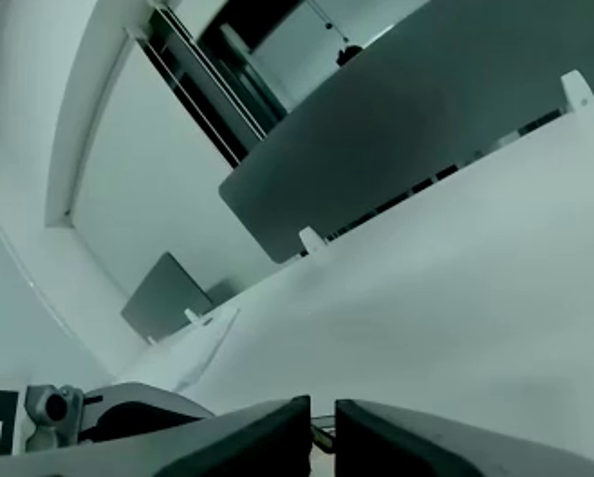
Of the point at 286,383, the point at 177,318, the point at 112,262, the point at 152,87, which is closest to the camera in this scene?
the point at 286,383

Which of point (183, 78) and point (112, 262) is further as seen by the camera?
point (112, 262)

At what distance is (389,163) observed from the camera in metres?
0.468

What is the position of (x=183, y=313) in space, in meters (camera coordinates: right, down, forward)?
(-0.456, 0.292, 1.028)

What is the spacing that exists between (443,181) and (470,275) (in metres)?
0.305

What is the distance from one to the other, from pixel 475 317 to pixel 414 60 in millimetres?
408

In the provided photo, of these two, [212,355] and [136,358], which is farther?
[136,358]

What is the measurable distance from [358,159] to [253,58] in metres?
0.901

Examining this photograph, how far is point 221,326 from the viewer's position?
630 millimetres

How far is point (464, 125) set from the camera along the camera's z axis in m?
0.386

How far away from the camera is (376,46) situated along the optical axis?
0.388 m

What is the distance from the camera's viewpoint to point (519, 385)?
97 millimetres

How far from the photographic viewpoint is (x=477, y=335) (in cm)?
14.4

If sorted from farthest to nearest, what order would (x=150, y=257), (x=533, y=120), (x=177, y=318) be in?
1. (x=150, y=257)
2. (x=177, y=318)
3. (x=533, y=120)

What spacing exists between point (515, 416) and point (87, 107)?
152.4cm

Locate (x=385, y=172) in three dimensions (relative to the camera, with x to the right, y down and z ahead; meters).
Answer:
(0.160, -0.122, 0.478)

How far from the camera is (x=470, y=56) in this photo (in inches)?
13.20

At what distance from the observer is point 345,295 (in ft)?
1.083

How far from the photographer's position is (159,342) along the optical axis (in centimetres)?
126.2

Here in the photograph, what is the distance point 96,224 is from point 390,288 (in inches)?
66.63

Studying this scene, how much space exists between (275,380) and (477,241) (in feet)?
0.813

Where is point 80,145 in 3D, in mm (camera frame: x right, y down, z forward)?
(-1078, -474, 1158)

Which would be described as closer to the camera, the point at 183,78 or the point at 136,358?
the point at 183,78
